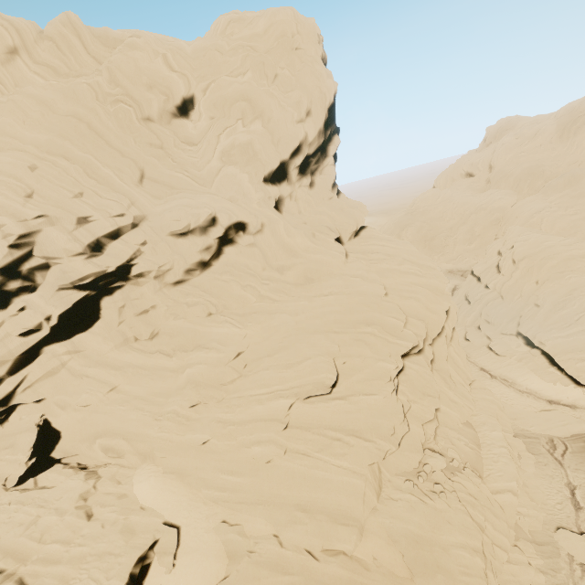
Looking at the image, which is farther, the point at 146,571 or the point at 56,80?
the point at 56,80

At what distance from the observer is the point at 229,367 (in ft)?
63.8

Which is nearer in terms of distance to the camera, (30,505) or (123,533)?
(123,533)

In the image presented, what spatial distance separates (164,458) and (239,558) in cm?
669

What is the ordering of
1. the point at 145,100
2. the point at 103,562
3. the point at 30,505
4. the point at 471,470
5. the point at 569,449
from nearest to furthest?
the point at 103,562 → the point at 30,505 → the point at 471,470 → the point at 145,100 → the point at 569,449

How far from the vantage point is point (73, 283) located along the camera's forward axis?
18016mm

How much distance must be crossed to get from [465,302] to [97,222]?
2020 inches

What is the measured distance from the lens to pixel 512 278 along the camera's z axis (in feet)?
138

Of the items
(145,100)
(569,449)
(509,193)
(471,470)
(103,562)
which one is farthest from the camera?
(509,193)

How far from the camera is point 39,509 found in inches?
600

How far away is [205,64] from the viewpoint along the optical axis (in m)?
24.9

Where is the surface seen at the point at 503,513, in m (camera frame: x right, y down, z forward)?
(13.63, 14.28, 18.92)

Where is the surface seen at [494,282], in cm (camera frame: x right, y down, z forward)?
(3054, -145, 4412)

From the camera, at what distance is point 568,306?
115ft

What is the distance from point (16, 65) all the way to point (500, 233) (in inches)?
3201

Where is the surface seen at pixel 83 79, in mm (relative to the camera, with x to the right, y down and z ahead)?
(-16691, -17056, 23375)

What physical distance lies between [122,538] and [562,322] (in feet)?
150

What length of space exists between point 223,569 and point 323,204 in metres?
26.0

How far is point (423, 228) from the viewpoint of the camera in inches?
2921

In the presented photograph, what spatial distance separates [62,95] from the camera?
22.5 m

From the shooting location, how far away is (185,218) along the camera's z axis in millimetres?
20891

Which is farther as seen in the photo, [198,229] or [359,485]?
[198,229]

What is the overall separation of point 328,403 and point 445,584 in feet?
31.9
